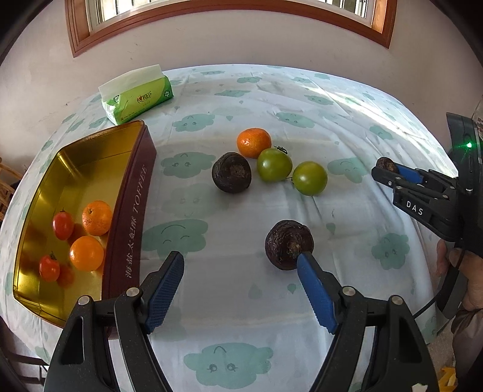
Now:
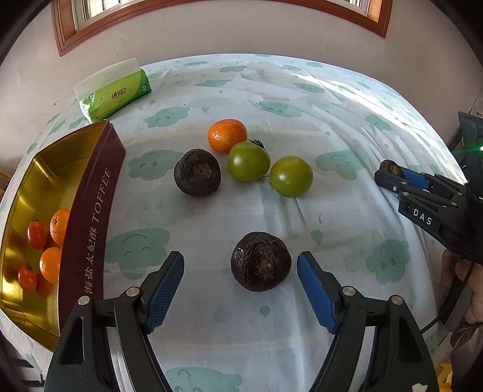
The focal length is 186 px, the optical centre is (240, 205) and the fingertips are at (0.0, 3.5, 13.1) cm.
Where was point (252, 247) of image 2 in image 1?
[284, 231]
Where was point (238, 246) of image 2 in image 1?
[272, 231]
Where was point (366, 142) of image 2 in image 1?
[370, 151]
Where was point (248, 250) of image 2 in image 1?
[281, 233]
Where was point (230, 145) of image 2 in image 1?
[258, 150]
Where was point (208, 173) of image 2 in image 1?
[242, 173]
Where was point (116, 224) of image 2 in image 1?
[153, 216]
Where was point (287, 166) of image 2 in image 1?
[306, 169]
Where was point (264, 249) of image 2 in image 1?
[294, 233]
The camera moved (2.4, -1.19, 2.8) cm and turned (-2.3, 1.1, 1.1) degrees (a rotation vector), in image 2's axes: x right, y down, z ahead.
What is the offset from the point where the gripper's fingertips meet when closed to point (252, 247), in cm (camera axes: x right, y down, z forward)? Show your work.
In image 1: (284, 231)
Lens distortion: small
Corrected for the turn = (284, 231) rotated by (2.3, -1.1, -1.1) degrees = (280, 223)
Shift in x = 280 − 252 = 28 px
Pixels from centre = 280 − 240 = 40 px
Depth = (focal length × move right − pixels from centre × move ahead) ÷ shift = (186 × 2.4 − 40 × 2.8) ÷ 28 = (446.4 − 112) ÷ 28 = 334.4 ÷ 28 = 11.9 cm
Right of the camera = (x − centre x) × depth ÷ focal length = (252 − 240) × 11.9 ÷ 186 = 0.8 cm
Down from the camera = (y − centre y) × depth ÷ focal length = (247 − 205) × 11.9 ÷ 186 = 2.7 cm
Offset = (right, down, depth) − fingertips = (0.8, 2.7, 11.9) − (0.0, 3.5, 13.1) = (0.8, -0.8, -1.2) cm
Would the fingertips close on that exact spot? yes
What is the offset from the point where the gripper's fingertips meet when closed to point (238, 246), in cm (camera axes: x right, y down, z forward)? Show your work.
In image 1: (272, 231)
Lens distortion: small
Corrected for the turn = (272, 231) rotated by (2.3, -1.1, -1.1) degrees = (269, 223)
Shift in x = 269 − 238 = 31 px
Pixels from centre = 269 − 240 = 29 px
Depth = (focal length × move right − pixels from centre × move ahead) ÷ shift = (186 × 2.4 − 29 × 2.8) ÷ 31 = (446.4 − 81.2) ÷ 31 = 365.2 ÷ 31 = 11.8 cm
Right of the camera = (x − centre x) × depth ÷ focal length = (238 − 240) × 11.8 ÷ 186 = -0.1 cm
Down from the camera = (y − centre y) × depth ÷ focal length = (246 − 205) × 11.8 ÷ 186 = 2.6 cm
Offset = (right, down, depth) − fingertips = (-0.1, 2.6, 11.8) − (0.0, 3.5, 13.1) = (-0.1, -0.9, -1.3) cm
Would the fingertips close on that exact spot? maybe
